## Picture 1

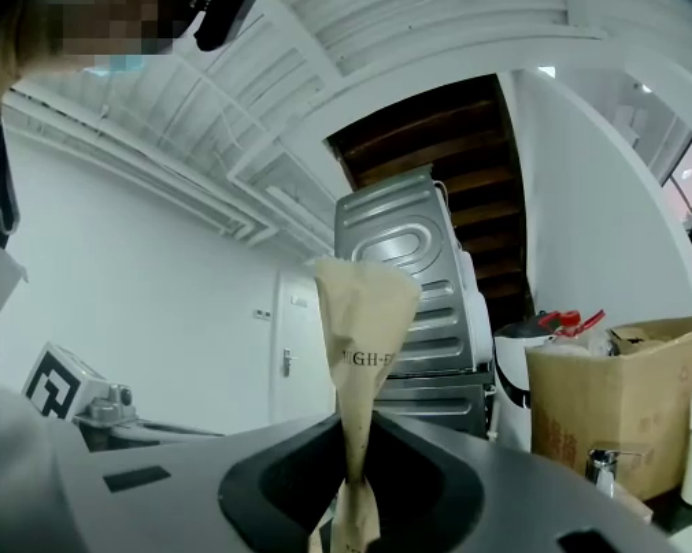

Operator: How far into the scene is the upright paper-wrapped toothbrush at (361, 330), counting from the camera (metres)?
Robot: 0.08 m.
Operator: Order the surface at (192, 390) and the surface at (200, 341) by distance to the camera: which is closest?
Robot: The surface at (192, 390).
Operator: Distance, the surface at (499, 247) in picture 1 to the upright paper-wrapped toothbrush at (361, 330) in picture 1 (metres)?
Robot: 1.97 m.
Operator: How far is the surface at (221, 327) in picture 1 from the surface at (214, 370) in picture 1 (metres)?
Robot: 0.39 m.
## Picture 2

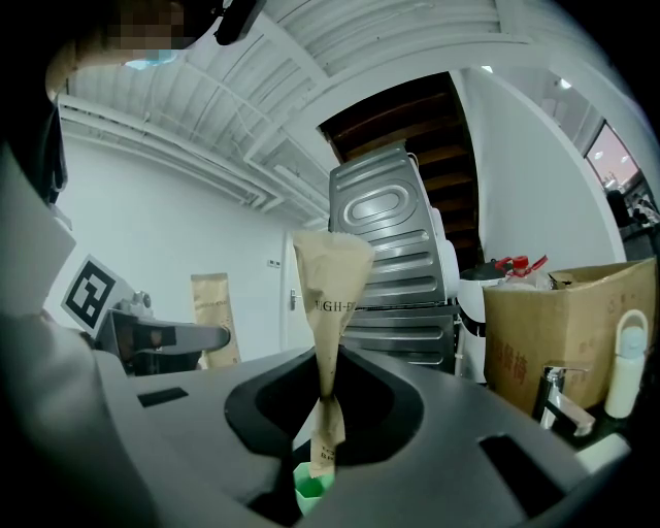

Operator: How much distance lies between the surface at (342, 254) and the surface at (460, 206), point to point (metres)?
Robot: 1.97 m.
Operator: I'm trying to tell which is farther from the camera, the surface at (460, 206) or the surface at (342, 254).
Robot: The surface at (460, 206).
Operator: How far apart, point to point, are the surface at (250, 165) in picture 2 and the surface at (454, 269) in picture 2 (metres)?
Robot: 2.04 m.
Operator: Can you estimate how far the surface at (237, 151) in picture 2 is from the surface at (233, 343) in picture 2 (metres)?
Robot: 2.06 m.
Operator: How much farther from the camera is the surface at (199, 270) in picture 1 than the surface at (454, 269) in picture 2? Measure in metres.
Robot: 1.19 m.
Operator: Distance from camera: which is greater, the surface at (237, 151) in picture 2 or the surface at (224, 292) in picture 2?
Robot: The surface at (237, 151) in picture 2.
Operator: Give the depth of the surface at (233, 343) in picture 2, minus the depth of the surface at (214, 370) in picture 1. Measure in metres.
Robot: -1.36 m.
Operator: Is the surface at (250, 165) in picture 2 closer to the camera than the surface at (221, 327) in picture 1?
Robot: Yep.
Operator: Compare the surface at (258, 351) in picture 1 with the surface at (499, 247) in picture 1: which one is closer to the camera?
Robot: The surface at (499, 247) in picture 1.
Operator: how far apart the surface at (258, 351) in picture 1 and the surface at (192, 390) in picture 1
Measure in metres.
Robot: 0.74 m.
